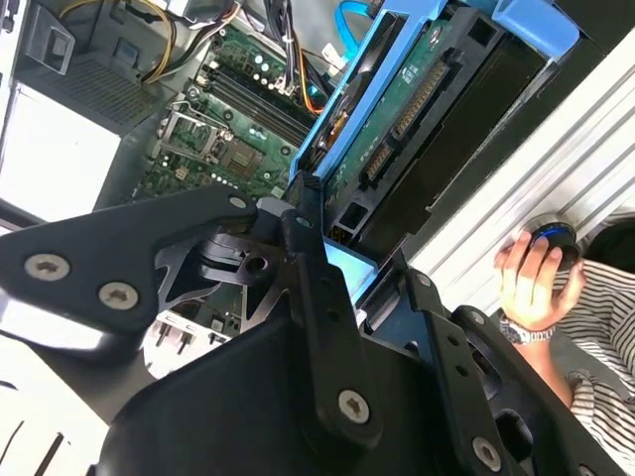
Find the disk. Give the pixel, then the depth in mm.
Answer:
[417, 110], 112 mm

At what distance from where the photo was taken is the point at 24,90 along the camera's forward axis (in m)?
0.290

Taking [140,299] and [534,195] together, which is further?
[534,195]

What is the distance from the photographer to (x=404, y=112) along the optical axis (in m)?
0.113

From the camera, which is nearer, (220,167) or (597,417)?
(220,167)

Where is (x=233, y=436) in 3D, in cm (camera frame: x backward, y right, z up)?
(-5.8, -1.2, -3.0)

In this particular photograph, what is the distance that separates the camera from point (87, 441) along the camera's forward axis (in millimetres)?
60

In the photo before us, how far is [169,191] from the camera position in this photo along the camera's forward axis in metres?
0.489

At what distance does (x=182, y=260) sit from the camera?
0.096 meters

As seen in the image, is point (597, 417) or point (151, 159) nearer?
point (151, 159)

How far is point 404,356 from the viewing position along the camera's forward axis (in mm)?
90

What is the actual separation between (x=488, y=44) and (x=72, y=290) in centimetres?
10.8

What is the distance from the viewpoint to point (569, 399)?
0.686m

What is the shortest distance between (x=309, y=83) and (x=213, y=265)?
0.319 meters

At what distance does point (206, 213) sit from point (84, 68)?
0.350 m

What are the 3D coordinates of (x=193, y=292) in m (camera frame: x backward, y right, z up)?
(-0.100, -0.031, -0.014)

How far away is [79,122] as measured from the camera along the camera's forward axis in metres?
0.303

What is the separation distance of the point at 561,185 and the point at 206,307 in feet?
1.514
